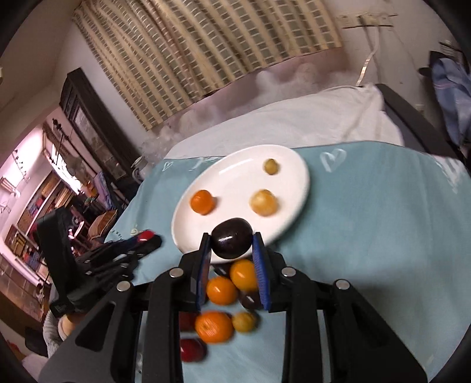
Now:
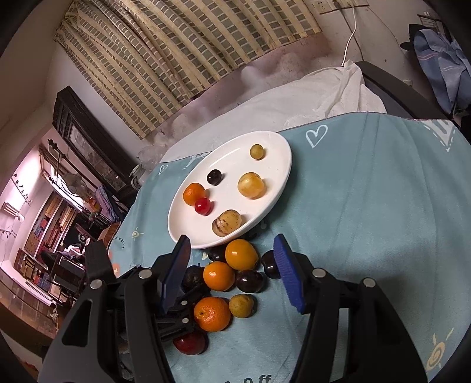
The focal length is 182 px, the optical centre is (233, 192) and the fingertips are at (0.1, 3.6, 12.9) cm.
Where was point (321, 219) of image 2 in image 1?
[332, 246]
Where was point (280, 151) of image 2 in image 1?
[294, 170]
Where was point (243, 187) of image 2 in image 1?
[254, 203]
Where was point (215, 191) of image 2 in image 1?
[223, 200]
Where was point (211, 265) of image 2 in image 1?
[216, 280]
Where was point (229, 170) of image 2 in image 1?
[239, 181]
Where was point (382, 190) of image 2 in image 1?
[391, 225]
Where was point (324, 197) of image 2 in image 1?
[336, 225]
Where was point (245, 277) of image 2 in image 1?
[249, 297]
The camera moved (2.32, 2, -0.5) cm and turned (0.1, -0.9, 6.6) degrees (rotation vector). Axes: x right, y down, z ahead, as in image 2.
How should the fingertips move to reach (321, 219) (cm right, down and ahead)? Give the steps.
In image 1: (332, 246)
Lens distortion: too large to triangulate
Depth ≈ 18.3 cm
Right of the camera ≈ 9.8 cm
Down from the camera ≈ 2.9 cm
Offset = (right, down, depth) - fingertips = (9.8, 2.9, 18.3) - (0.1, 3.6, 12.9) = (9.7, -0.7, 5.4) cm
Between the fingers? no
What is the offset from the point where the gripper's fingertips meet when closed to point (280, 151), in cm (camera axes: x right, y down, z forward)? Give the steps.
In image 1: (294, 170)
Lens distortion: too large to triangulate
Depth ≈ 28.7 cm
Right of the camera ≈ 7.7 cm
Down from the camera ≈ -6.8 cm
Offset = (right, down, depth) - fingertips = (7.7, -6.8, 28.7) - (0.1, 3.6, 12.9) = (7.6, -10.4, 15.8) cm
Between the fingers? no
